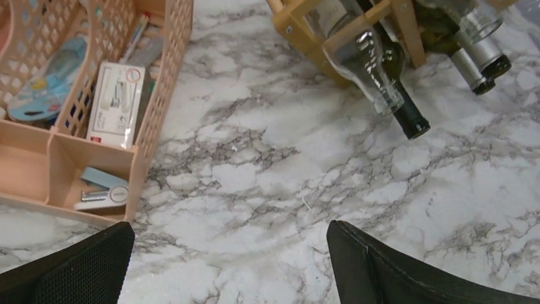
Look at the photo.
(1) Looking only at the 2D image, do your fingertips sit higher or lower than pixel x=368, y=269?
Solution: higher
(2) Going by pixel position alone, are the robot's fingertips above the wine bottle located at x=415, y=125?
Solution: no
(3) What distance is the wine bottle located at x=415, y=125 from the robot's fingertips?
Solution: 35.8 centimetres
